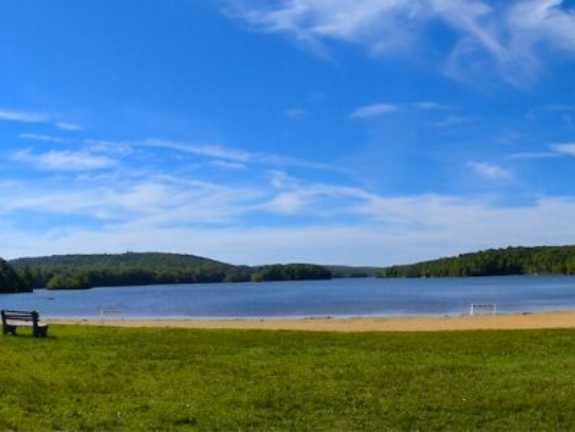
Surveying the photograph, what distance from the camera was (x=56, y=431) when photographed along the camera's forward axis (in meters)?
11.1

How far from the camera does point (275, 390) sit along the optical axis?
48.2 ft

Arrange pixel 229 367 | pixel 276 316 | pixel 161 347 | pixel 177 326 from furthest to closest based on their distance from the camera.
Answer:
pixel 276 316 > pixel 177 326 > pixel 161 347 > pixel 229 367

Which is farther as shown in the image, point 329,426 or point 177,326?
point 177,326

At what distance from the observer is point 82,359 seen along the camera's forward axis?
1910 cm

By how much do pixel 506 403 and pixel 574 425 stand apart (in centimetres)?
156

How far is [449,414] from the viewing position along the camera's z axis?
12.9m

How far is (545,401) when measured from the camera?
13.6 metres

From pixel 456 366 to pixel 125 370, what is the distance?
6.12 metres

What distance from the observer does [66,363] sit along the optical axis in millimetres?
18290

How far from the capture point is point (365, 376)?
16.5 metres

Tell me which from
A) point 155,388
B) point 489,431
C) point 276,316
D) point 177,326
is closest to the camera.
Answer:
point 489,431

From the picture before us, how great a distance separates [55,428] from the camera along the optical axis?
1135 cm

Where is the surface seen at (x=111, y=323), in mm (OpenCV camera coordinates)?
(-7573, 4589, 39799)

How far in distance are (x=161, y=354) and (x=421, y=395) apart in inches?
296

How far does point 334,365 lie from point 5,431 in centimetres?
843

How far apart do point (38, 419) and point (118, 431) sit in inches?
51.5

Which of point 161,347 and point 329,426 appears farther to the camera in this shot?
point 161,347

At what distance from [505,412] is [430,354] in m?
7.00

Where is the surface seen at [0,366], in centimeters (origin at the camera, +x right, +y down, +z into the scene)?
(-533, 279, 1711)

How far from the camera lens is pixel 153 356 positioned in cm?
1987

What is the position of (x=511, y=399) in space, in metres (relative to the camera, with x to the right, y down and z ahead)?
(3.20, 2.64, 13.83)
